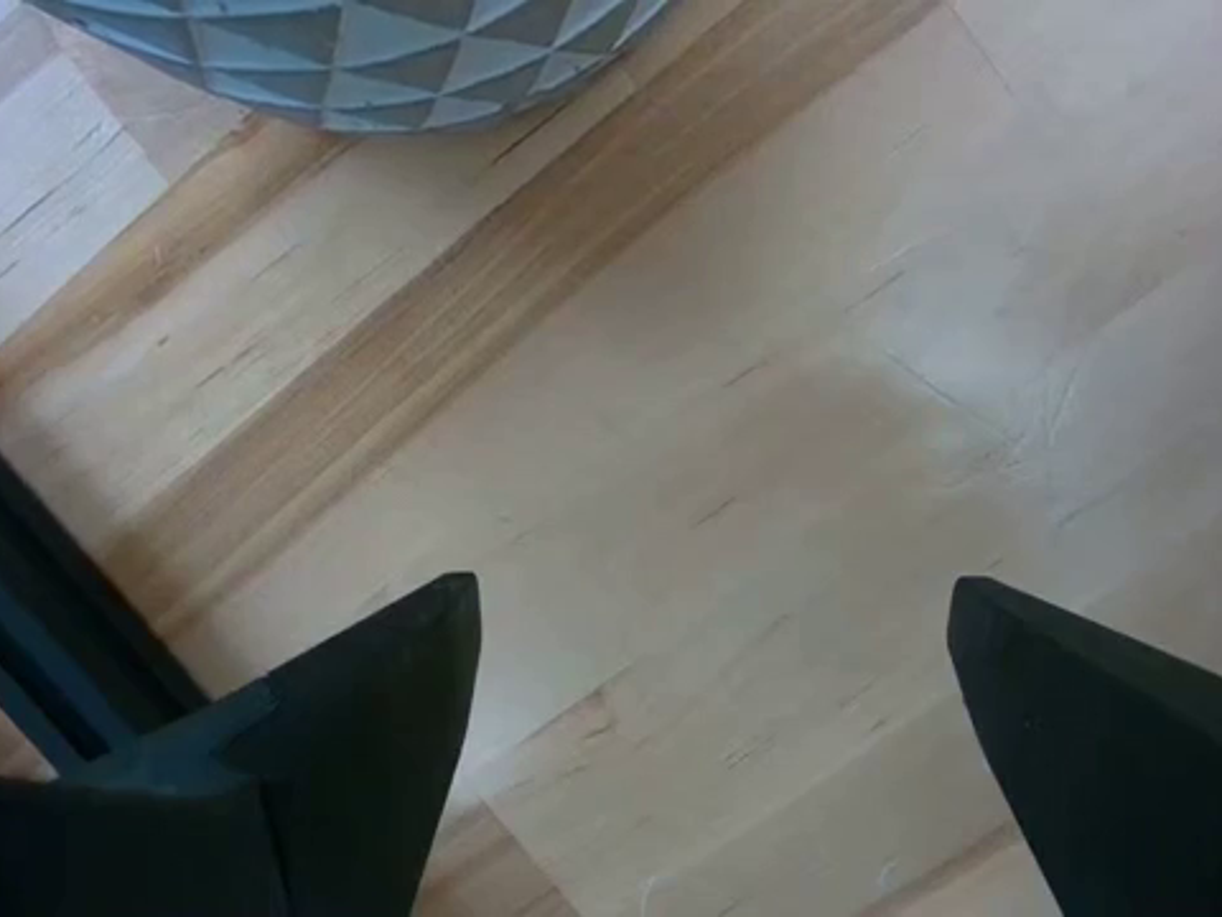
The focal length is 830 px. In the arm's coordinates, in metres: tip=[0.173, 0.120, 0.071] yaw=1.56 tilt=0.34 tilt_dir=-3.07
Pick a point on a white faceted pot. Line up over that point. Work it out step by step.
White faceted pot: pixel (459, 59)
Going straight down, the gripper lands at: (700, 554)
Gap right in the image ~ -0.036 m
Gap up in the image ~ 0.077 m
Image right, in the arm's axes = (cos(yaw), sin(yaw)) = (cos(1.56), sin(1.56)) = (0.011, 1.000)
Image up, in the arm's axes = (-sin(yaw), cos(yaw)) = (-1.000, 0.011)
Move = gap right * image right + gap up * image up = -0.036 * (0.011, 1.000) + 0.077 * (-1.000, 0.011) = (-0.077, -0.035) m
New position = tip + move = (0.173, 0.120) + (-0.077, -0.035) = (0.096, 0.085) m
Distance to move = sqrt((-0.077)**2 + (-0.035)**2) = 0.085 m
Lined up before the move (within 0.02 m)? 0.085 >= 0.02, so no
